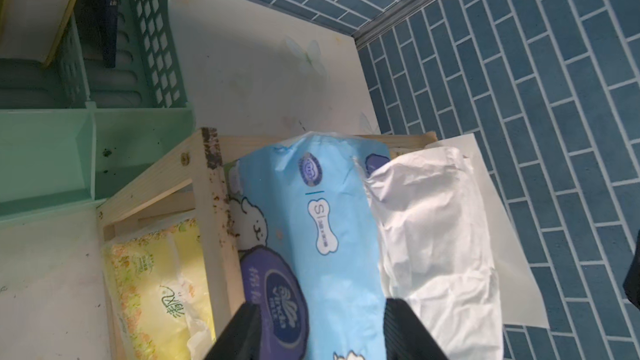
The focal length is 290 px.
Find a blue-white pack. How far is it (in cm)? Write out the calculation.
Pixel: (304, 224)
Endpoints: (241, 256), (378, 257)
Apparent size = sqrt((378 - 241)**2 + (257 - 256)**2) = 137 px
Physical size ~ 6.5 cm
Depth = focal length * physical size / apparent size = 290 * 6.5 / 137 = 13.8 cm
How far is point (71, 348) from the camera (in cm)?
24.9
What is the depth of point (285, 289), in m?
0.122
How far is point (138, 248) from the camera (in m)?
0.246
